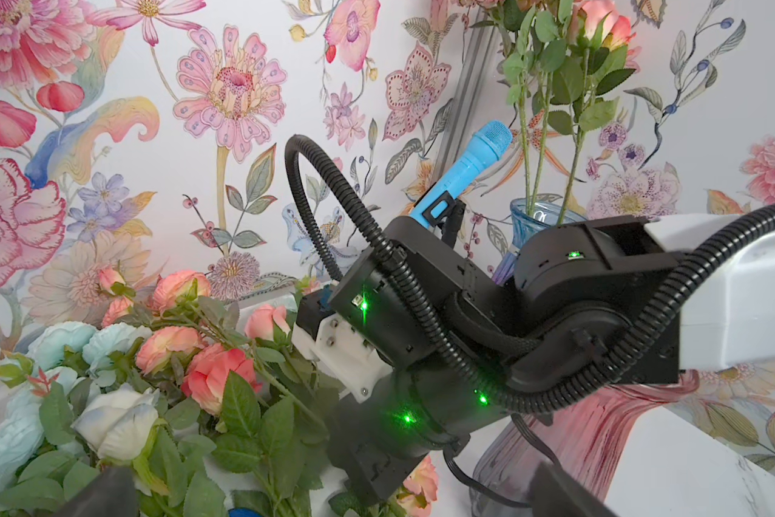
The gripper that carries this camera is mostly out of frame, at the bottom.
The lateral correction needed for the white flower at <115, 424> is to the left.
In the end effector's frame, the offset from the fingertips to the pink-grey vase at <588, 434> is 18.7 centimetres right, 15.4 centimetres down and 15.1 centimetres forward.
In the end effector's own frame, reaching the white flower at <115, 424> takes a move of 17.1 centimetres left, 16.4 centimetres down and 16.9 centimetres forward.
